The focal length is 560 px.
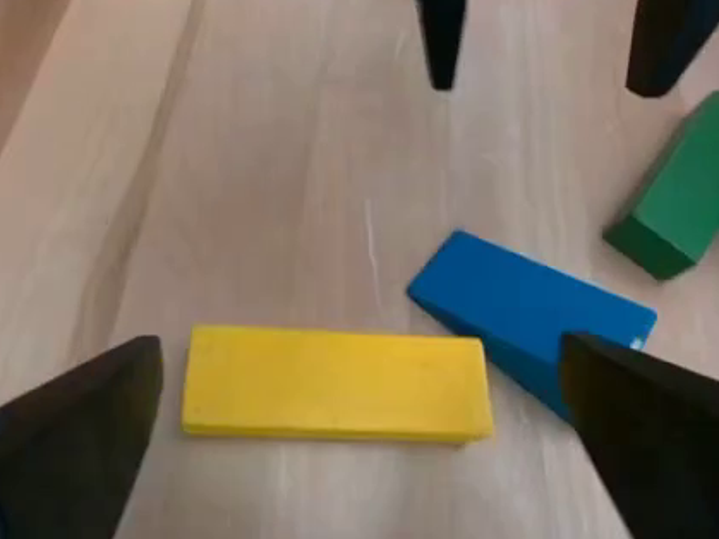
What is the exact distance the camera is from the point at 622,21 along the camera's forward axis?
0.794 feet

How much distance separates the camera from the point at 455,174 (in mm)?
189

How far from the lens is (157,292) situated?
0.15m

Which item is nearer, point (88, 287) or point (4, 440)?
point (4, 440)

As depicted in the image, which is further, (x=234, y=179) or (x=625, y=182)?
(x=625, y=182)

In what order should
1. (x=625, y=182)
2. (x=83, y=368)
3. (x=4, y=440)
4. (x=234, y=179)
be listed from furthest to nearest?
(x=625, y=182) > (x=234, y=179) > (x=83, y=368) > (x=4, y=440)

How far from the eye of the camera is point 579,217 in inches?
7.52

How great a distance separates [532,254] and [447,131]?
0.05m

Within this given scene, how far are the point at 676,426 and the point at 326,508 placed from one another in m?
0.08

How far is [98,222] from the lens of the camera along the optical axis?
15.4cm

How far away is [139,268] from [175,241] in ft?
0.04

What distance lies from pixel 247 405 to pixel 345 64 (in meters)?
0.13

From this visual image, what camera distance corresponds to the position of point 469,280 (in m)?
0.17

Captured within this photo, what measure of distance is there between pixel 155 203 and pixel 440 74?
0.09 meters

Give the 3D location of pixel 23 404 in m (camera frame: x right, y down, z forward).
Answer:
(-0.046, 0.018, 0.071)

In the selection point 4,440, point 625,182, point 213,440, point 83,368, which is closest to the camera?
point 4,440

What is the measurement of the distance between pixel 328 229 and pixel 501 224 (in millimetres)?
57

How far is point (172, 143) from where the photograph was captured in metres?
0.17

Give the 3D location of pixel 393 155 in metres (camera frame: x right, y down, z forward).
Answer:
(0.011, -0.038, 0.187)

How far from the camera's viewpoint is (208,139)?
175 mm

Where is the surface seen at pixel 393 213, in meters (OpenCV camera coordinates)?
(0.010, -0.018, 0.177)

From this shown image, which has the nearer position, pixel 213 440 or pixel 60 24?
pixel 213 440

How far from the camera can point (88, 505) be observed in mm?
78
